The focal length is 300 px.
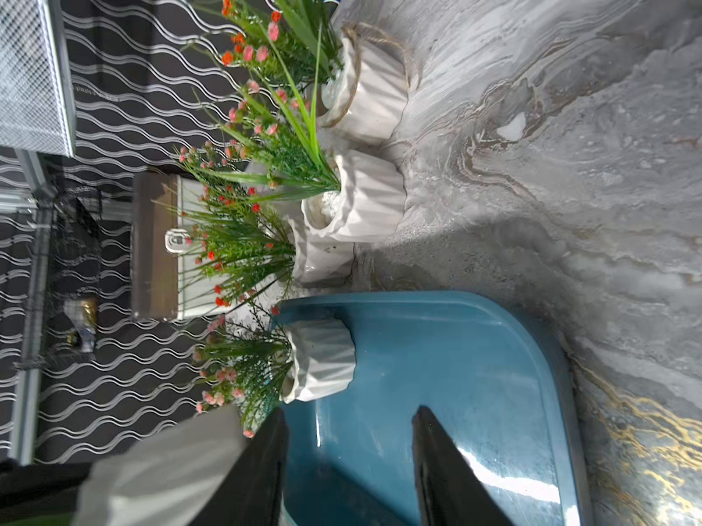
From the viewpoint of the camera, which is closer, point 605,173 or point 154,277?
point 605,173

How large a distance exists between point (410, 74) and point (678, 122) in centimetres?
22.2

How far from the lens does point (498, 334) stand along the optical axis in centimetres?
23.3

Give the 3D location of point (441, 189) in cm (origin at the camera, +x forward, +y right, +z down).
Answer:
(27.7, 8.5, -6.5)

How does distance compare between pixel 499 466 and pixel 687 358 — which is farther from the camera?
pixel 499 466

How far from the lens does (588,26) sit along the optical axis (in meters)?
0.191

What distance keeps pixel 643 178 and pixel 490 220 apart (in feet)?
0.298

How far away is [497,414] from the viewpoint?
234 mm

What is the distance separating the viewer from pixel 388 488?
32.6 cm

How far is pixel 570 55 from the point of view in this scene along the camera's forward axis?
0.651 feet

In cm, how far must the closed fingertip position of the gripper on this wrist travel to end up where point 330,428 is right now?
36.0

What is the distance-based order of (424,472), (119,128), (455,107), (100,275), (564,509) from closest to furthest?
1. (424,472)
2. (564,509)
3. (455,107)
4. (119,128)
5. (100,275)

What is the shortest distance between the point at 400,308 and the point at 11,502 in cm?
31.4

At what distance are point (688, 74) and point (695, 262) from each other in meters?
0.095

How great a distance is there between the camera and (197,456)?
0.180m

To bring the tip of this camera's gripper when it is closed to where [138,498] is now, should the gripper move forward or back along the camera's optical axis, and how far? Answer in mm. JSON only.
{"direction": "forward", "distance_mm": 65}

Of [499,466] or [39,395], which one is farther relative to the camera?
[39,395]

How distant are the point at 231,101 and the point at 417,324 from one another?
0.538m

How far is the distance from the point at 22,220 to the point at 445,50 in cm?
94.3

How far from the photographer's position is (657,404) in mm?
165

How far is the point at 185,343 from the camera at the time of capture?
0.798m

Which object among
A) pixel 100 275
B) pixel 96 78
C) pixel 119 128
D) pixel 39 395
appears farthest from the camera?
pixel 100 275

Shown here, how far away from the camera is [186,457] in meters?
0.178

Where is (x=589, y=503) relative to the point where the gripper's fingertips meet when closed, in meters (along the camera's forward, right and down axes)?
(0.075, 0.136, 0.080)

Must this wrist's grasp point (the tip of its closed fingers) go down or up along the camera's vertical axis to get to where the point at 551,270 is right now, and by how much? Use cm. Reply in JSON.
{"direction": "up", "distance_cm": 4.5}

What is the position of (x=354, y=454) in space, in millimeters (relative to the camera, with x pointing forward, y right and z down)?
(373, 4, 224)

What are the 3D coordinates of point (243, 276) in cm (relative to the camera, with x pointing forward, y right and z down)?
(34.8, -12.7, 1.5)
